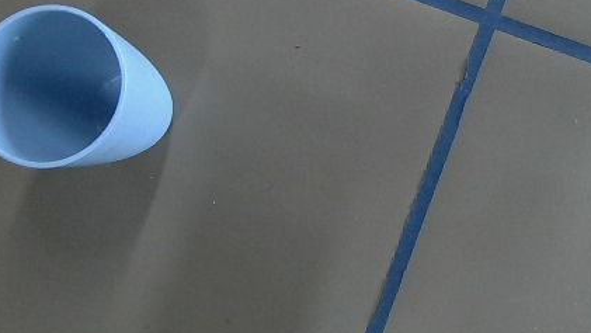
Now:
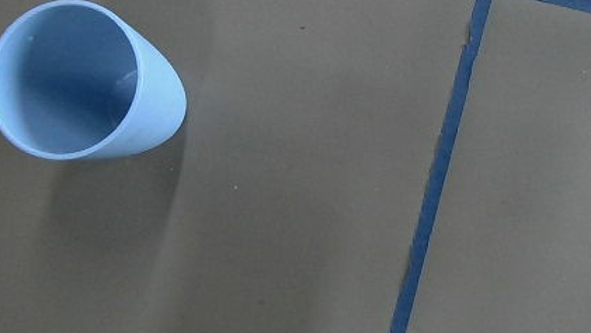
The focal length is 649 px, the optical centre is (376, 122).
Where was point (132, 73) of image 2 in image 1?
[118, 81]
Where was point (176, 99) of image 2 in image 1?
[161, 109]
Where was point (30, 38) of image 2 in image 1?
[16, 38]
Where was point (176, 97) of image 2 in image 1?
[161, 108]
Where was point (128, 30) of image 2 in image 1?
[116, 40]
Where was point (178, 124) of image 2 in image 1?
[161, 134]
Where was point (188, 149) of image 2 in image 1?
[169, 161]
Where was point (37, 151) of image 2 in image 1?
[13, 157]
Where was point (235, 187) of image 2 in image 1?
[213, 202]
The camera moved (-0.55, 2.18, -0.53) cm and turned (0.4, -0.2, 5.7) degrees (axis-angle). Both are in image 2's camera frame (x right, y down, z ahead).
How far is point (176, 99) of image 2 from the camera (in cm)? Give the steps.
In image 1: (161, 109)
Lens distortion: small
Without the rotation = (161, 109) rotated by (-0.4, 0.2, -5.7) degrees = (164, 135)
Parallax in y = 135 - 99 = 36 px
Pixels from centre = 135 - 122 = 13 px
Depth = (focal length · move down - pixels from centre · move ahead) / parallax = (649 · 2.18 - 13 · (-0.53)) / 36 = (1414.82 - (-6.89)) / 36 = 1421.71 / 36 = 39.5 cm
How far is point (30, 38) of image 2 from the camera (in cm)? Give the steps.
In image 1: (16, 38)
Lens distortion: small
Without the rotation = (16, 38) rotated by (-0.4, 0.2, -5.7) degrees = (13, 79)
Parallax in y = 79 - 38 = 41 px
Pixels from centre = 79 - 122 = -43 px
Depth = (focal length · move down - pixels from centre · move ahead) / parallax = (649 · 2.18 - (-43) · (-0.53)) / 41 = (1414.82 - 22.79) / 41 = 1392.03 / 41 = 34.0 cm
